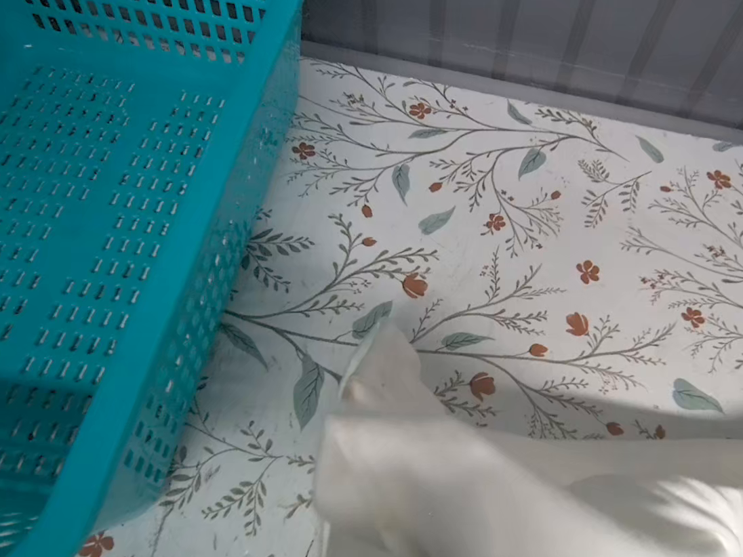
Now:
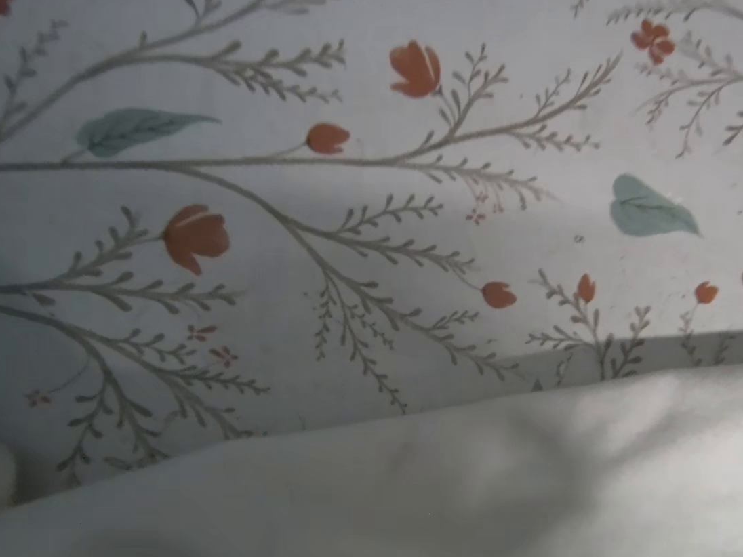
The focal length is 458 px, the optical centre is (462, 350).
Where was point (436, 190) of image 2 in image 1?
[585, 376]
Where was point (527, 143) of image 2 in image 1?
[629, 359]
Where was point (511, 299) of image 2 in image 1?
[621, 431]
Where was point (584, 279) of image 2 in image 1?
[659, 427]
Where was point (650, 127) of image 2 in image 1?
[693, 356]
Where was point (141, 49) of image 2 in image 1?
[467, 310]
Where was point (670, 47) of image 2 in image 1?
[702, 320]
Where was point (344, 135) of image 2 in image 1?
[545, 349]
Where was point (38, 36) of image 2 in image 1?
[432, 304]
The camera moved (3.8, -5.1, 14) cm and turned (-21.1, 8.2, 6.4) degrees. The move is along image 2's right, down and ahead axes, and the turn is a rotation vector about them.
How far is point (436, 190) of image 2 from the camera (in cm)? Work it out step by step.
In image 1: (585, 376)
Lens distortion: small, but non-square pixels can throw off triangulation
Depth by eye ≈ 13.0 cm
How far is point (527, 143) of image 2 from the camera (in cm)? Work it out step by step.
In image 1: (629, 359)
Lens distortion: small, but non-square pixels can throw off triangulation
Depth by eye ≈ 13.7 cm
